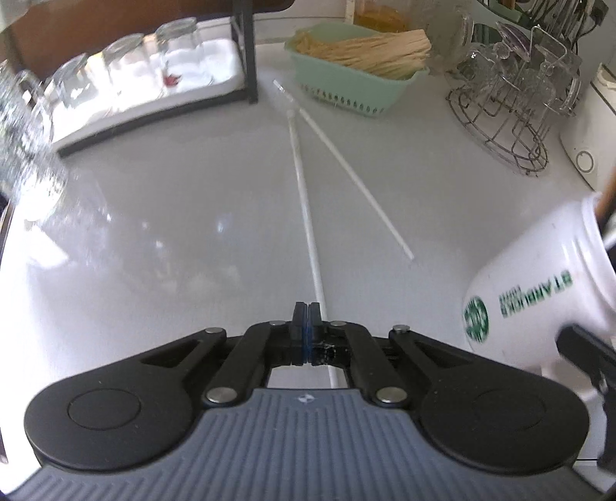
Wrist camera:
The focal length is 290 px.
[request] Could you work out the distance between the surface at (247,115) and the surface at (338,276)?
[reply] 19.7 cm
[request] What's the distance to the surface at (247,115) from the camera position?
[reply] 28.1 cm
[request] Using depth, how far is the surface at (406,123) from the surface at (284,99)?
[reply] 14.0 cm
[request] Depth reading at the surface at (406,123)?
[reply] 29.4 cm
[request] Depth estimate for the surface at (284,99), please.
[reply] 29.7 cm
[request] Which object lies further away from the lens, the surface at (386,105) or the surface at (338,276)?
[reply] the surface at (386,105)
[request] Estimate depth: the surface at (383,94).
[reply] 24.6 cm
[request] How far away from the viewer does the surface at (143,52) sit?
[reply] 23.6 cm
